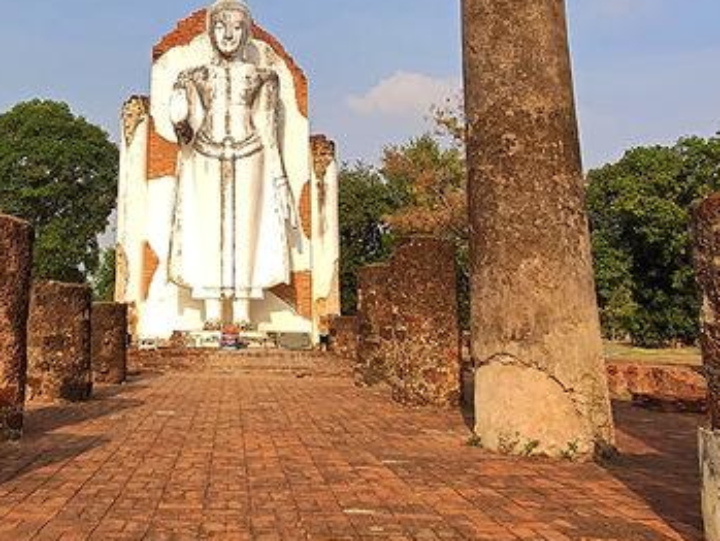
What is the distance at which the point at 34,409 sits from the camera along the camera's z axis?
415 inches

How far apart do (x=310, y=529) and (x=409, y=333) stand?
22.7 feet

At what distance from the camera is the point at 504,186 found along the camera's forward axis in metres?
7.95

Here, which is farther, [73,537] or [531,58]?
[531,58]

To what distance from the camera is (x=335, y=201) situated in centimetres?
3116

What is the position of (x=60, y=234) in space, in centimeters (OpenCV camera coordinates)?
(-1371, -156, 3771)

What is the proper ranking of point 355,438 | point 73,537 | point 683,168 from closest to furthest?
point 73,537, point 355,438, point 683,168

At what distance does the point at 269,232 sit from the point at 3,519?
24.2 m

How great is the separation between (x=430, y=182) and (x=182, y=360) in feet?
61.1

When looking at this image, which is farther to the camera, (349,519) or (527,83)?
(527,83)

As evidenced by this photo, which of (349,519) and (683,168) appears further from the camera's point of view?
(683,168)

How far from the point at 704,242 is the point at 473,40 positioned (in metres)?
3.94

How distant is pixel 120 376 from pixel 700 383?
381 inches

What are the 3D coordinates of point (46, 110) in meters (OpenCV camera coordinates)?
(-15.05, -7.57, 38.68)

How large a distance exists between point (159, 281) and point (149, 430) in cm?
2107

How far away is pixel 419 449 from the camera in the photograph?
8169 mm

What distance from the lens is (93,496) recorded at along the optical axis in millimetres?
5689

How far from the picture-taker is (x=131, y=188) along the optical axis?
3012 cm

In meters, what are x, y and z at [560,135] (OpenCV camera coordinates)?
(1.75, -1.23, 7.93)

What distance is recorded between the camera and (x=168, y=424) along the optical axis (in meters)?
9.60

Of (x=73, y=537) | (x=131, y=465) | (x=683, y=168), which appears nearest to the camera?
(x=73, y=537)

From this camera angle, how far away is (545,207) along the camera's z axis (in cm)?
784

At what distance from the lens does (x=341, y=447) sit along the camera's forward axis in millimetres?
8171
